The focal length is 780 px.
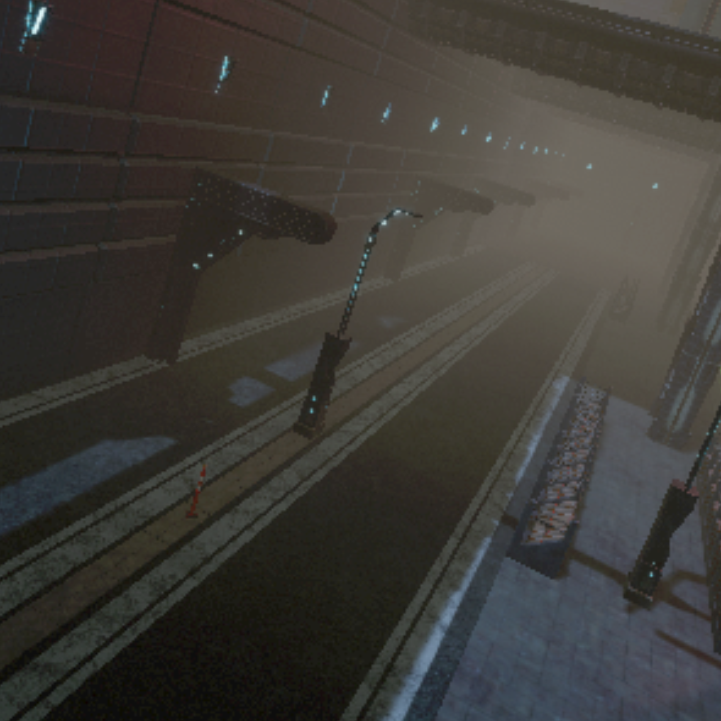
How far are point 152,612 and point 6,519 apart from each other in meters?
2.83

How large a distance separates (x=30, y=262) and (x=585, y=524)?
13.4 meters

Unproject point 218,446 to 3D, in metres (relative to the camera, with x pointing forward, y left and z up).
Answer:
(16.57, 2.98, -1.67)

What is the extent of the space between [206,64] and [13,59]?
560 cm

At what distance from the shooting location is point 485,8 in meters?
24.3

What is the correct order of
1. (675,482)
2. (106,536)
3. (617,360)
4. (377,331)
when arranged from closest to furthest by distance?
(106,536)
(675,482)
(377,331)
(617,360)

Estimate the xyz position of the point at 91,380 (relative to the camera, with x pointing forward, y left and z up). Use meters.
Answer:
(17.36, 6.00, -0.34)

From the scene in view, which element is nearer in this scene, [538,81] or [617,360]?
[617,360]

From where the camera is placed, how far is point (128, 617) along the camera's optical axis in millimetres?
11384

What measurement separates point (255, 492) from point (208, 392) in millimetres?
4037

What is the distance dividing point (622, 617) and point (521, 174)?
158 feet

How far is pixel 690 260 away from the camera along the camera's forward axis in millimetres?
42848

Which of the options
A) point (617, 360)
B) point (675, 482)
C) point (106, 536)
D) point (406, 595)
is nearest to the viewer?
point (106, 536)

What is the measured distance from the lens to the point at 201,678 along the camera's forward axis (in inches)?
428

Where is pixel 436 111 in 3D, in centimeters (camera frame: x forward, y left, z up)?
(3374, -335, 1121)

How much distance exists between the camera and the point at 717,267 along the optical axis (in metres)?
26.5

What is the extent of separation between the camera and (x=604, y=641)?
48.6ft

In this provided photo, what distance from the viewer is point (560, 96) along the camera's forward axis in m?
43.0

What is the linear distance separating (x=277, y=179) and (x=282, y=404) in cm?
674

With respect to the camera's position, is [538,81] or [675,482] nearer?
[675,482]

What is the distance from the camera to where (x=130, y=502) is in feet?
45.2

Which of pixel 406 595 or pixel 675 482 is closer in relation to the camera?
pixel 406 595

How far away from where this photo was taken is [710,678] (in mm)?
14884
